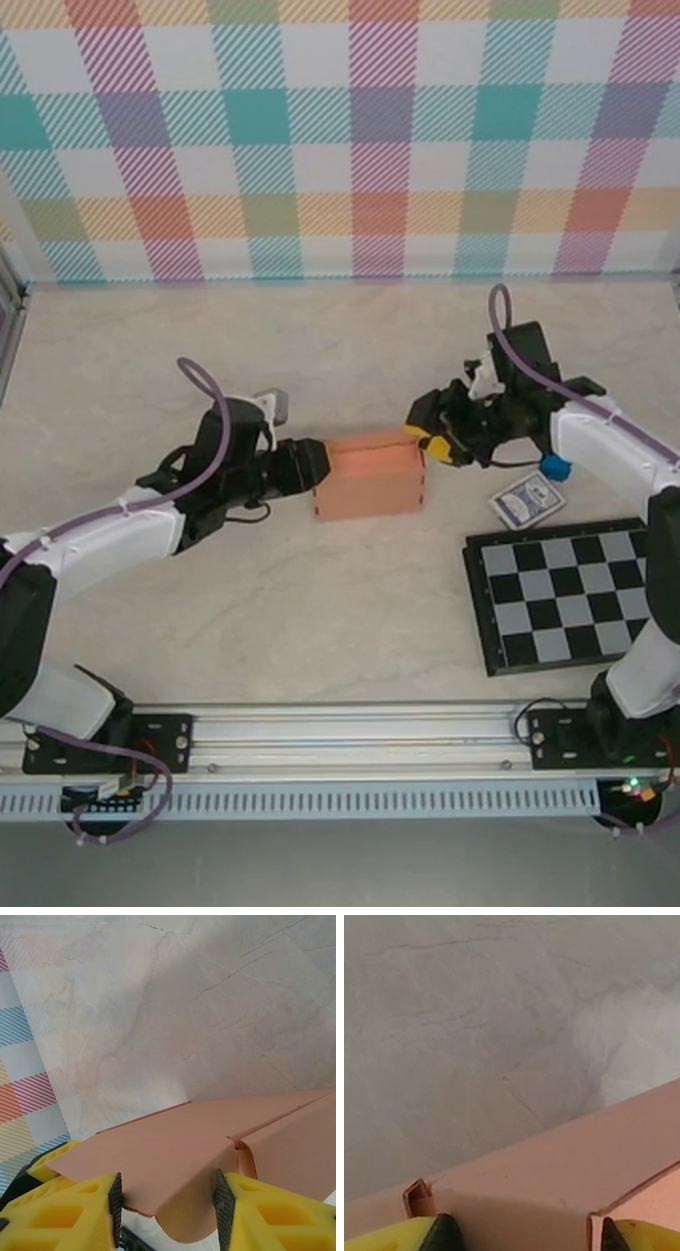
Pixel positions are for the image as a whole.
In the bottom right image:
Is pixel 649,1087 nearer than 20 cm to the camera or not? nope
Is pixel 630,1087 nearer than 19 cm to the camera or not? nope
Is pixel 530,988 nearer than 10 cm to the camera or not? nope
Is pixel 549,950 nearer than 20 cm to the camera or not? nope
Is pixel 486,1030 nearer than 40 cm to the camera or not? yep
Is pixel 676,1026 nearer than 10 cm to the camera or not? nope
